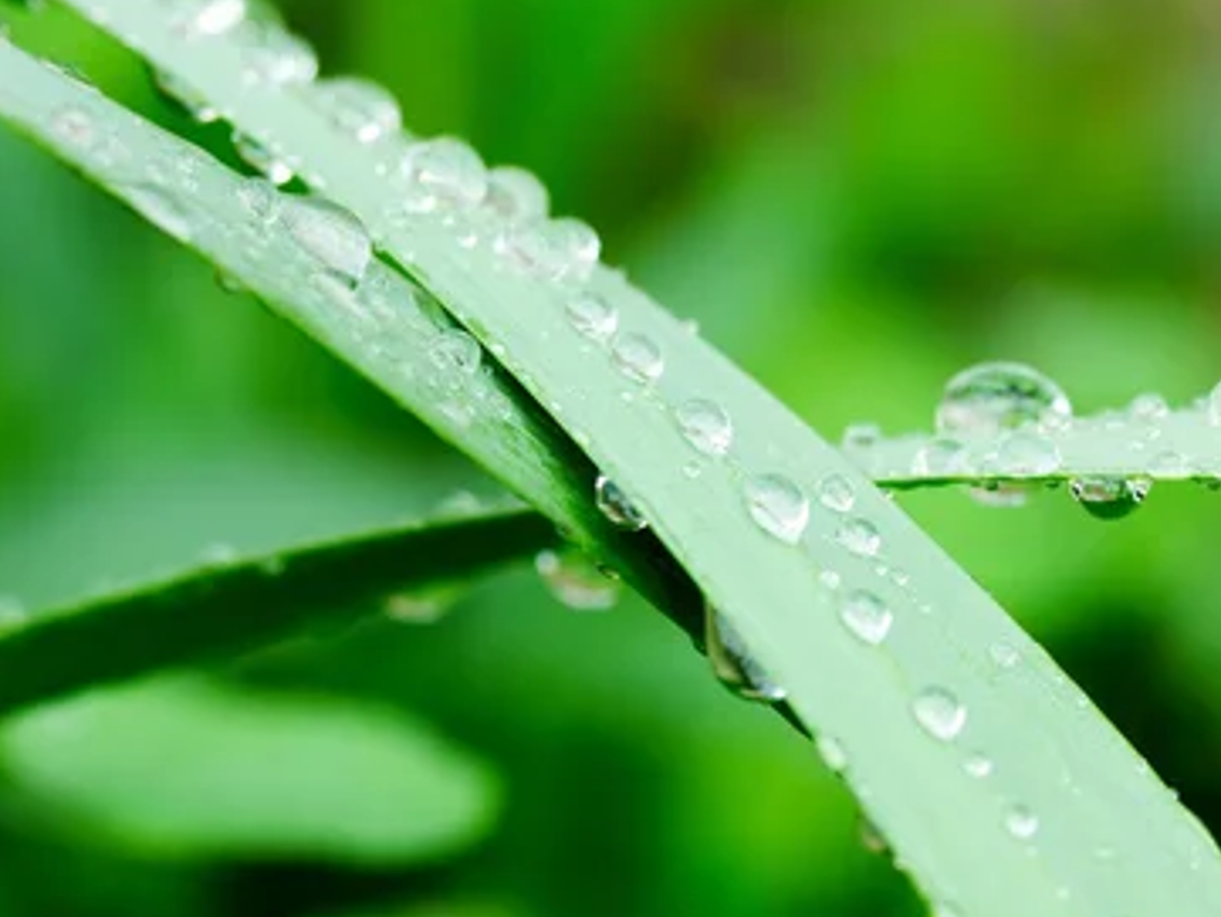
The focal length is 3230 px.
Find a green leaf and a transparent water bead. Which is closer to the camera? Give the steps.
Green leaf: pixel (248, 776), depth ≈ 12.7 cm
Transparent water bead: pixel (1002, 400), depth ≈ 9.5 cm
Depths: 9.5 < 12.7
Answer: transparent water bead
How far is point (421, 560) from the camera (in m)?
0.094
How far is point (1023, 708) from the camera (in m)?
0.080
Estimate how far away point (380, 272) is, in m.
0.091
